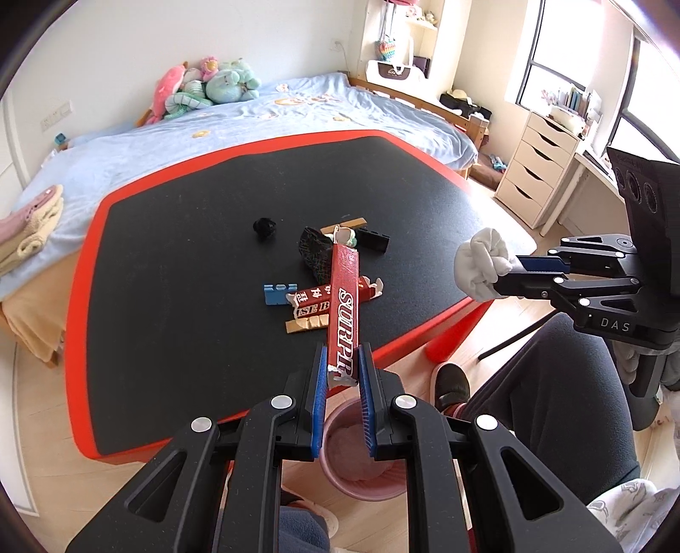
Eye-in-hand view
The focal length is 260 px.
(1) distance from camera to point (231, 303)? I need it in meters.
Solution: 0.246 m
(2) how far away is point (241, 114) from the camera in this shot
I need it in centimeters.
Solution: 84.4 cm
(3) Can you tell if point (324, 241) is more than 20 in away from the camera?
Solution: No
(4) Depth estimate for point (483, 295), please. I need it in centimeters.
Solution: 16.0 cm
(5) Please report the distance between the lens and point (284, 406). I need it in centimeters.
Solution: 7.6 cm
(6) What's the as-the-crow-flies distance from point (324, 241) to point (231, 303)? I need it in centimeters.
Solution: 11.4 cm
